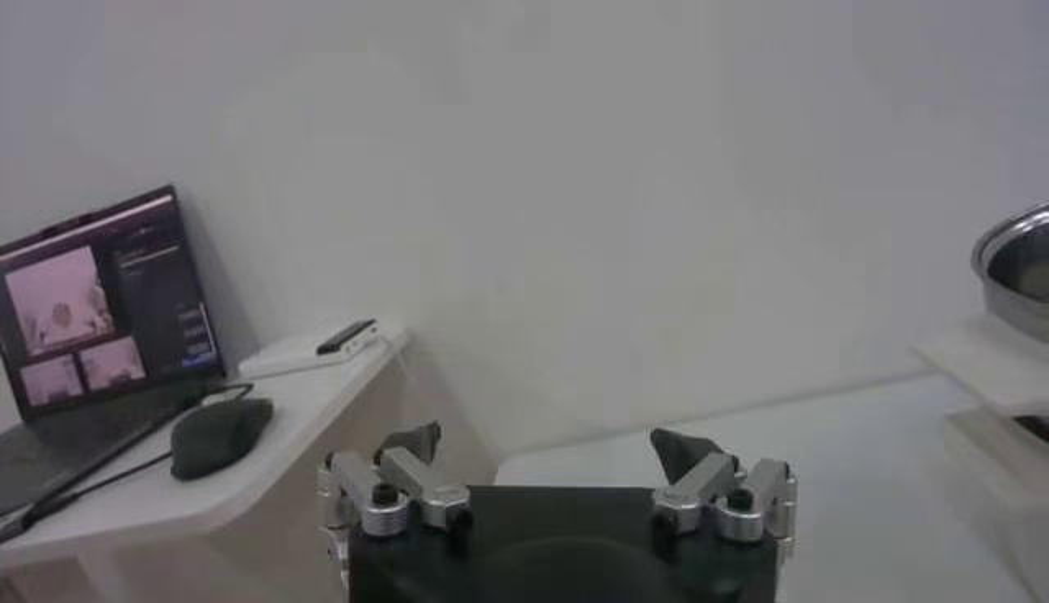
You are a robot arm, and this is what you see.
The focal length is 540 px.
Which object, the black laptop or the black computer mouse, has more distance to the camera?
The black laptop
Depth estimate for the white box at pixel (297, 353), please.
Roughly 619 mm
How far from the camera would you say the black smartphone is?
Roughly 599 mm
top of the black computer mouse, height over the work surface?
Roughly 249 mm
